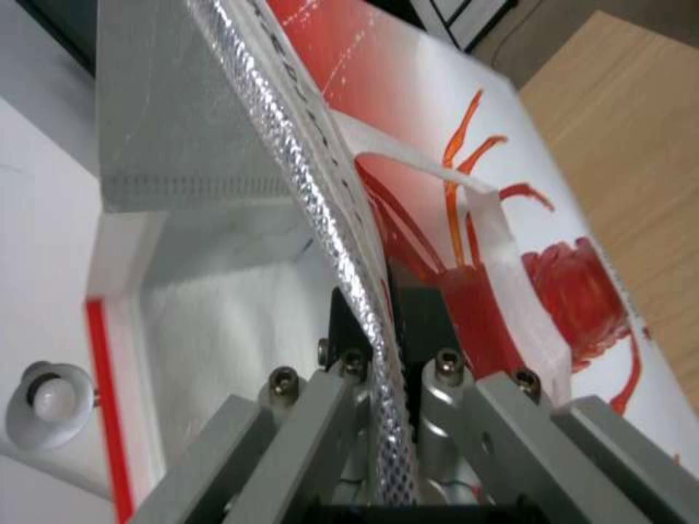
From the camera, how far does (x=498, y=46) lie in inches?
90.16

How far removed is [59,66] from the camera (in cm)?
79.0

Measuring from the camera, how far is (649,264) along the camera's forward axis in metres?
0.35

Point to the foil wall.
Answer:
[349, 268]

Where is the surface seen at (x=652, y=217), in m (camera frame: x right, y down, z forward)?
(0.322, -0.039, 0.370)

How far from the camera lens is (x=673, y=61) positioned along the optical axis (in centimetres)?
43.6

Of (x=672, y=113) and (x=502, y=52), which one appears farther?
(x=502, y=52)

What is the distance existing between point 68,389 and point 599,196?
848 mm

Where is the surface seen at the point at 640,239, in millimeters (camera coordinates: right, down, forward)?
(309, -21, 370)

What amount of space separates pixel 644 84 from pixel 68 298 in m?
1.13

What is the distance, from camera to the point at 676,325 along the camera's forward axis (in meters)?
0.31

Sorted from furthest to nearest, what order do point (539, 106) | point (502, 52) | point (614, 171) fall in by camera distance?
point (502, 52) → point (539, 106) → point (614, 171)

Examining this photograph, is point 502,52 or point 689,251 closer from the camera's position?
point 689,251

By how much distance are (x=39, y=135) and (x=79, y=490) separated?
932 mm

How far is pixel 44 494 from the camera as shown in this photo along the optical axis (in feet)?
3.49

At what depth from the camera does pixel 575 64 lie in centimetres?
56.9

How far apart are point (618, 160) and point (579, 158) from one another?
52 millimetres

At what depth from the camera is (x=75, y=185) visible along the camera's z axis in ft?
2.41
